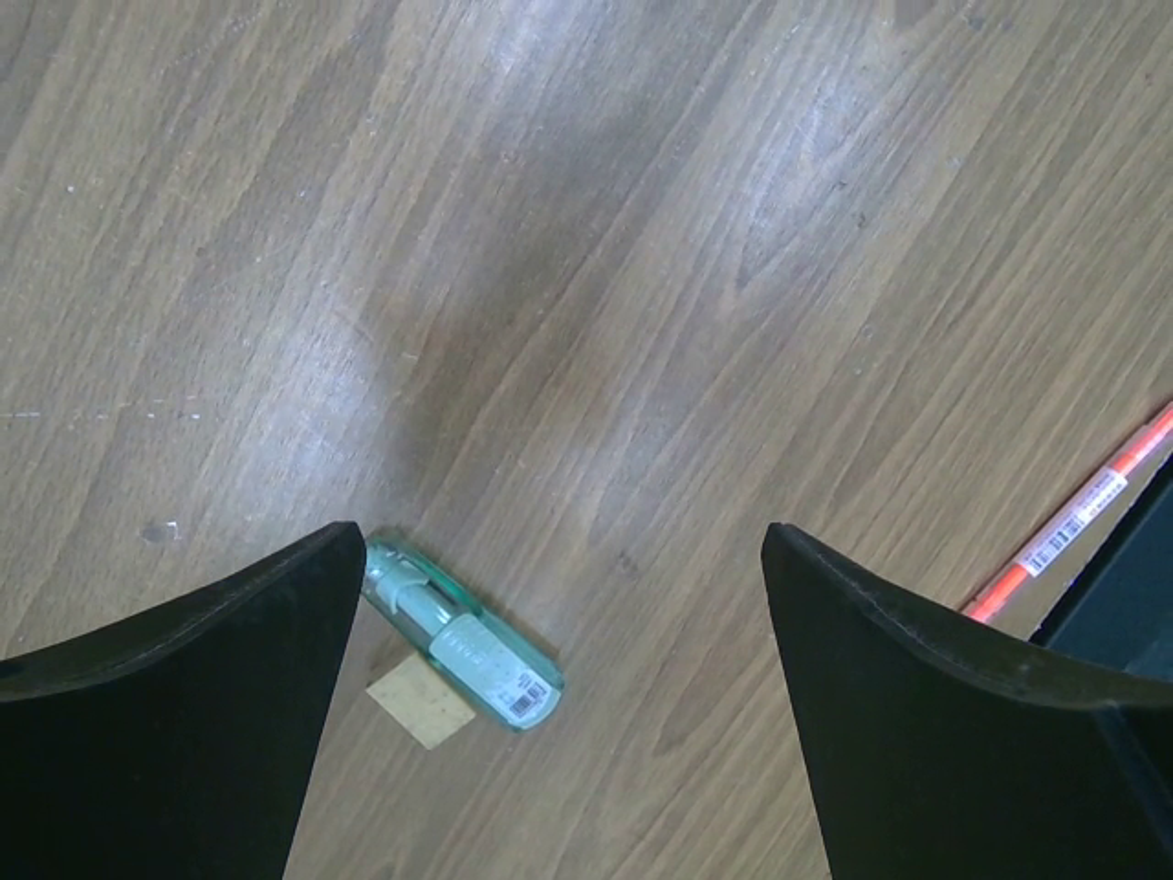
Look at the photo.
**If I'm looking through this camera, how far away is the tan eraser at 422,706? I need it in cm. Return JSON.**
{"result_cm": 24.1}

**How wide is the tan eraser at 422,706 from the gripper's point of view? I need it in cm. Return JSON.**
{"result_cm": 2.1}

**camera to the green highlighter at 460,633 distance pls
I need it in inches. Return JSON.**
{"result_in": 9.3}

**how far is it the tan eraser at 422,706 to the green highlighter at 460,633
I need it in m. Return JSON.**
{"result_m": 0.030}

